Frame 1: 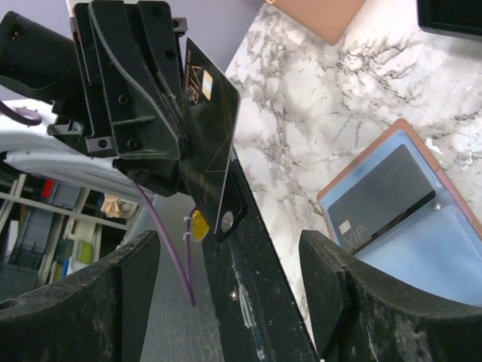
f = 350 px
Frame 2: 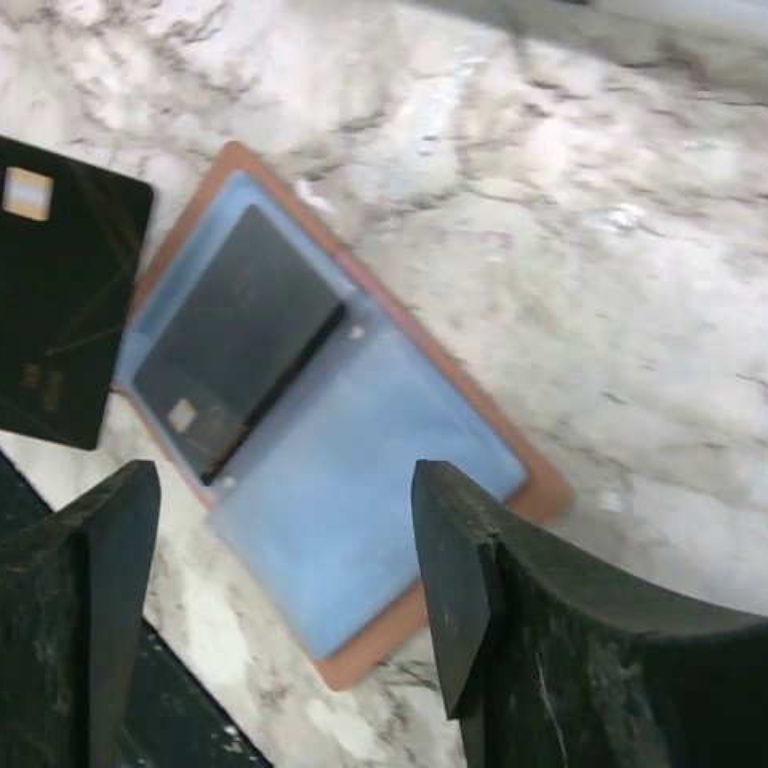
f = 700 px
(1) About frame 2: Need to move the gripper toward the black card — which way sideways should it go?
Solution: Left
